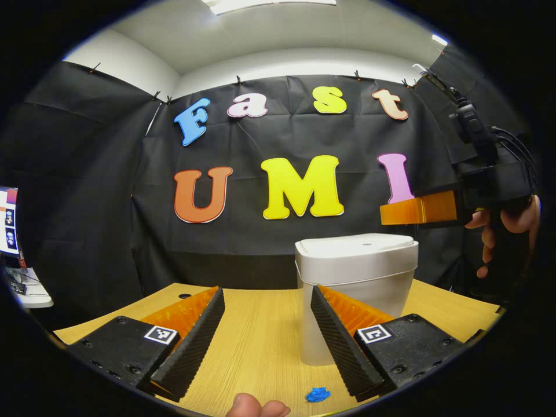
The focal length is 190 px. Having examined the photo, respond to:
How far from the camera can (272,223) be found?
787 millimetres

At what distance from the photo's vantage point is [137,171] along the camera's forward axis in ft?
2.608

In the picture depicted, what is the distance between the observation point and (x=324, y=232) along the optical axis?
0.786 m

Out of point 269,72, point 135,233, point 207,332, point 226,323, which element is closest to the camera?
point 207,332

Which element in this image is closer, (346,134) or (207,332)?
(207,332)

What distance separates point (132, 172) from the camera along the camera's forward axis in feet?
2.479

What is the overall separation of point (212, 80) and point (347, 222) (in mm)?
1484

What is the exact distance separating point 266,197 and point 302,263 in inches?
22.96

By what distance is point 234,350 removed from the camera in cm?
28.7

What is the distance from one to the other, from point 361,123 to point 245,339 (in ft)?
3.618

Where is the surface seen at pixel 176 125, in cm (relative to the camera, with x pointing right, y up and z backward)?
(-57.2, 54.5, -84.2)

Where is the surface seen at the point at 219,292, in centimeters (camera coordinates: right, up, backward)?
(-4.8, -7.8, -13.1)

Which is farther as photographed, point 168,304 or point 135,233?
point 135,233

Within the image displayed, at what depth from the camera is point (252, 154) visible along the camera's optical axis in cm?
81.6

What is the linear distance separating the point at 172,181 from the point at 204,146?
257 mm

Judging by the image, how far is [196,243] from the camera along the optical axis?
771mm

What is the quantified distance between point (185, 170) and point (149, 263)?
577mm

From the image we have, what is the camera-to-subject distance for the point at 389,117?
0.777m

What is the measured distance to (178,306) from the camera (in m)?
0.099

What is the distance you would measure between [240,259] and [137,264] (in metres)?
0.566

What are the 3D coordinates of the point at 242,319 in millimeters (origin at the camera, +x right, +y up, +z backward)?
(-98, -364, -437)

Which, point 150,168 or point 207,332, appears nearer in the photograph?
point 207,332

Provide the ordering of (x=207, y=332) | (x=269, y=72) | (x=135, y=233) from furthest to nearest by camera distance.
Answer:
(x=269, y=72) → (x=135, y=233) → (x=207, y=332)
